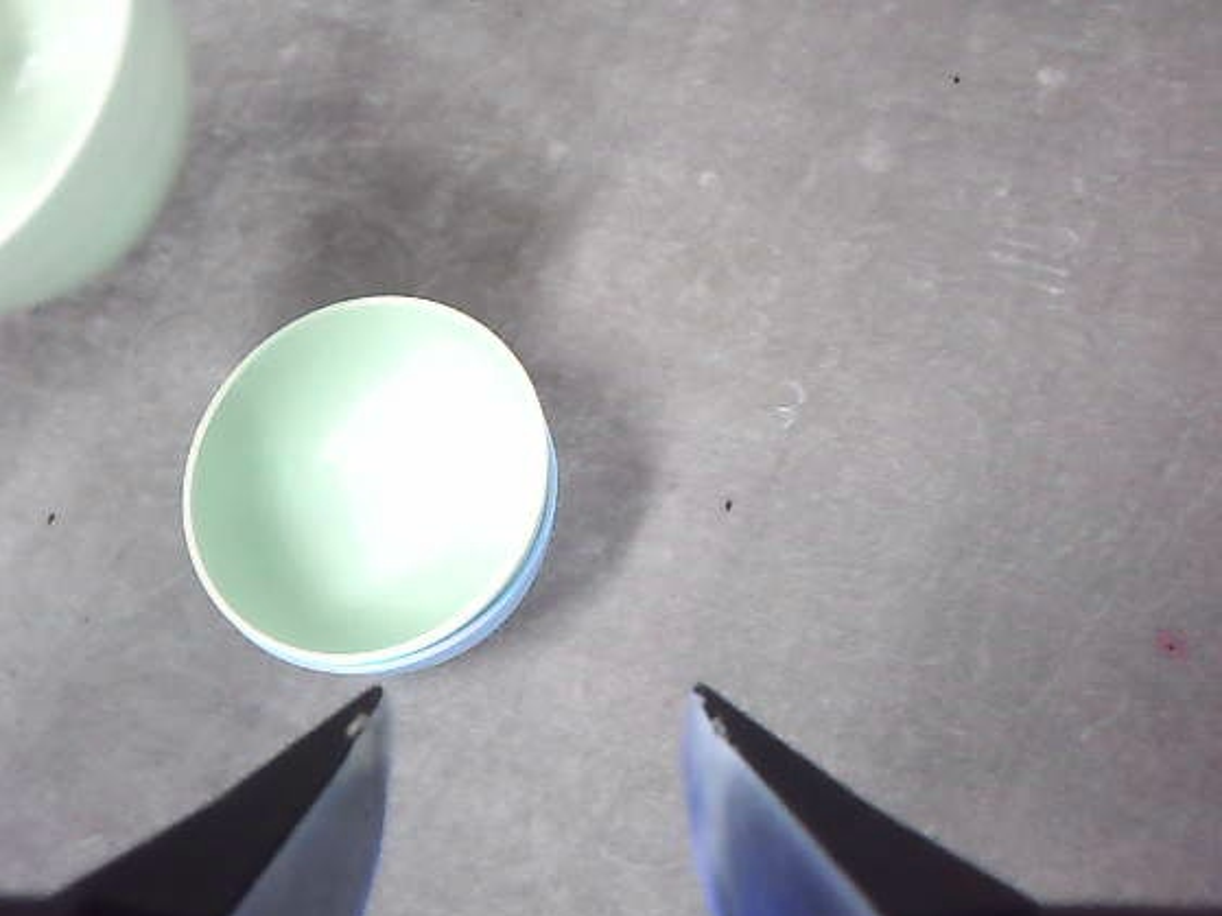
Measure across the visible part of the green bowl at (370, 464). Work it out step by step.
Physical size ≈ 13.0 cm
Edges: (194, 567), (534, 397)
Apparent size = sqrt((534 - 194)^2 + (567 - 397)^2) = 380 px
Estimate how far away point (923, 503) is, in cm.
37.7
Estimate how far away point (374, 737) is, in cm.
11.5
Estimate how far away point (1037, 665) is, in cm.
34.7
